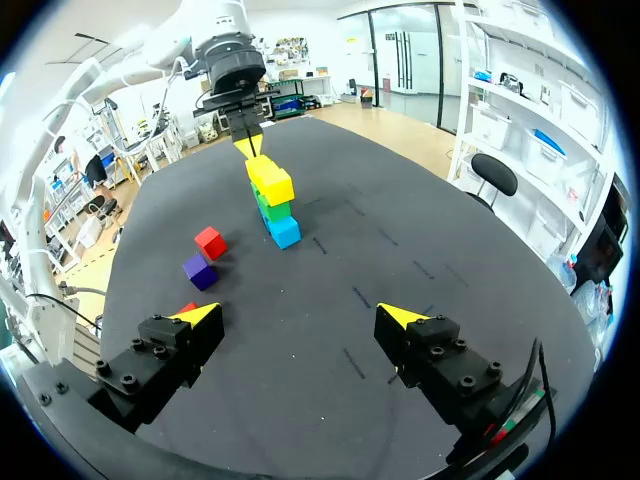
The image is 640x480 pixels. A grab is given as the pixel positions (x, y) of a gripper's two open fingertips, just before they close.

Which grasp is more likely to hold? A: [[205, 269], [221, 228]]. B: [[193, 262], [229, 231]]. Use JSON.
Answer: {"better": "B", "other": "blocked"}

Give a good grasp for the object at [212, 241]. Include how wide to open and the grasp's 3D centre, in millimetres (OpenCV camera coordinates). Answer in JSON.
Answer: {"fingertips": [[191, 252], [238, 241]], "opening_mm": 78, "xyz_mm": [-132, 20, 282]}

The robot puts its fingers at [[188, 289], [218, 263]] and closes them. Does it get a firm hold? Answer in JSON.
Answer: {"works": true}

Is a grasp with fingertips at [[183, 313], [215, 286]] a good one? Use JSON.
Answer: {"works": false, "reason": "misses"}

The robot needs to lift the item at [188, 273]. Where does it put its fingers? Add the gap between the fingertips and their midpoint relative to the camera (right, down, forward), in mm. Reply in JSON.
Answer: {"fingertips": [[188, 287], [218, 264]], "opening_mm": 52, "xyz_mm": [-133, 55, 247]}

